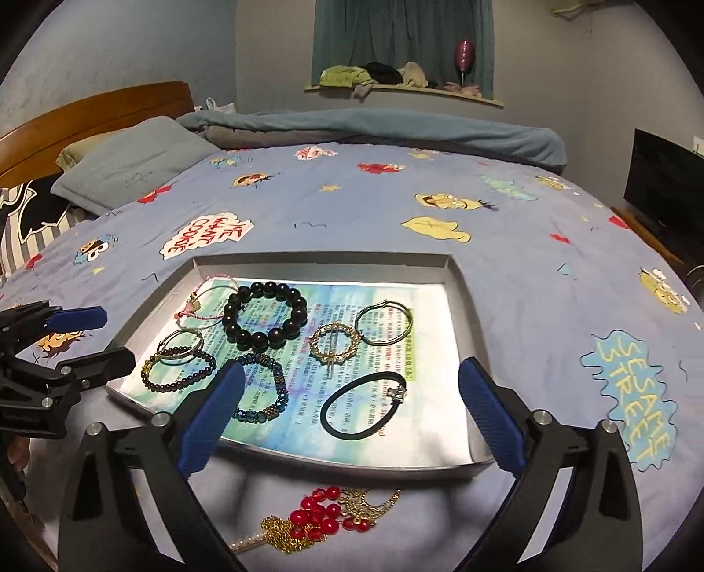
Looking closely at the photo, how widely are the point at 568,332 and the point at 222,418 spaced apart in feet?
0.924

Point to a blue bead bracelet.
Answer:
(264, 387)

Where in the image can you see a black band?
(363, 412)

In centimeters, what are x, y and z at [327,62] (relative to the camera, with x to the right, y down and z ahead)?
(-18.0, -189.0, 167.8)

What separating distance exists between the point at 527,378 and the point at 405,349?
4.01 inches

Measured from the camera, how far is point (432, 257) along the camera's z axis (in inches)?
9.73

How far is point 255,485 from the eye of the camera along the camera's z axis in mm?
122

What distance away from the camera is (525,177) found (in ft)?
2.162

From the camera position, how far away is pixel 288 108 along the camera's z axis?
1896 mm

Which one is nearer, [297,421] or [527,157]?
[297,421]

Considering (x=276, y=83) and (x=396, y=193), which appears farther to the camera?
(x=276, y=83)

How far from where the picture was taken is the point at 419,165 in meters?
0.698

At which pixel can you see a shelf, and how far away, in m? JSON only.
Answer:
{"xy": [396, 88], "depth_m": 1.695}

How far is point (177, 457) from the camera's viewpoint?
0.054 metres

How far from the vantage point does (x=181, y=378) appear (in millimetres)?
183

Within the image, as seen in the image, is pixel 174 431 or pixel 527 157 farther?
pixel 527 157

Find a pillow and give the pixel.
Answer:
(128, 172)

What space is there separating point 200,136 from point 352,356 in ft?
4.395

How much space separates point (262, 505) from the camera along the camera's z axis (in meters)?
0.111

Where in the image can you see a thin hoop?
(385,326)

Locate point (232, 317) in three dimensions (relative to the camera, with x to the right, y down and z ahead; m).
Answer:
(-0.106, 0.026, 0.231)

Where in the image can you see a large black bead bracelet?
[264,321]

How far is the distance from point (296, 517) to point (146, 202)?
2.499ft
